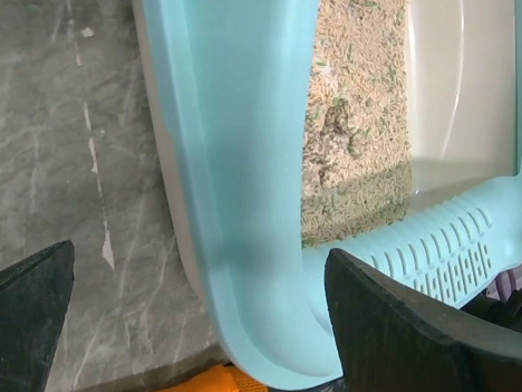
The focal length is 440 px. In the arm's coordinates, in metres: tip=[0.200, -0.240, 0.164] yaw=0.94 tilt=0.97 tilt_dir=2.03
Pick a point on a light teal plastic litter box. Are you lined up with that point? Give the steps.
Light teal plastic litter box: at (225, 1)
Where the gripper would land if lowered straight down: (73, 217)
Error right in the image ~ 0.031 m
Error up in the image ~ 0.102 m
Image right, in the arm's axes = (cos(yaw), sin(yaw)) = (cos(0.94), sin(0.94)) = (0.590, 0.808)
Image up, in the arm's axes = (-sin(yaw), cos(yaw)) = (-0.808, 0.590)
Move = error right * image right + error up * image up = 0.031 * (0.590, 0.808) + 0.102 * (-0.808, 0.590) = (-0.064, 0.085) m
Target = tip + move = (0.200, -0.240) + (-0.064, 0.085) = (0.136, -0.155) m
Length of the move = sqrt((-0.064)**2 + 0.085**2) = 0.106 m
Lined up (within 0.02 m)? 0.106 >= 0.02, so no
